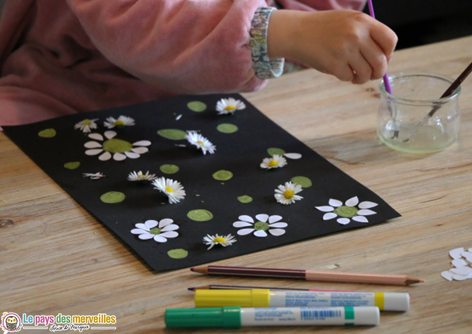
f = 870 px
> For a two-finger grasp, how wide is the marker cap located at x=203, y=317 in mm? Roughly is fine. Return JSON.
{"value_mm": 12}
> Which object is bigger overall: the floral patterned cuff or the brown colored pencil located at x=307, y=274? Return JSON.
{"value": "brown colored pencil"}
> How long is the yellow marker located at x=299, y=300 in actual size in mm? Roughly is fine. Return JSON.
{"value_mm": 151}
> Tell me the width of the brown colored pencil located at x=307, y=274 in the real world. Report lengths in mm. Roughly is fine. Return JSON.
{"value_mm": 7}
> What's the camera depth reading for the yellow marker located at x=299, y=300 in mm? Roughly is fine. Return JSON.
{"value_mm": 613}
